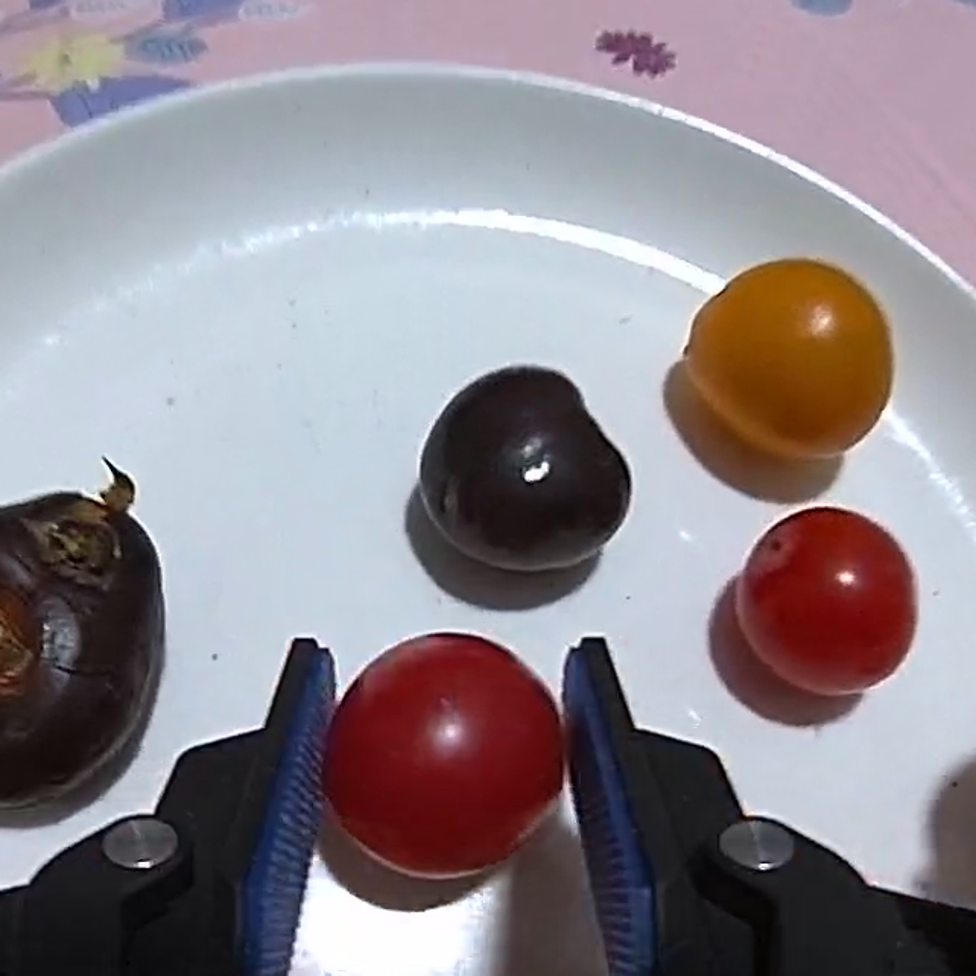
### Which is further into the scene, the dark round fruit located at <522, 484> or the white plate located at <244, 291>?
The white plate

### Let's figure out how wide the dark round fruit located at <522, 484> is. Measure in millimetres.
30 millimetres

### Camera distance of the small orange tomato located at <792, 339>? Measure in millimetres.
155 millimetres

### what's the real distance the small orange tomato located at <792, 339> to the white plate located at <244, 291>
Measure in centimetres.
10.4 centimetres

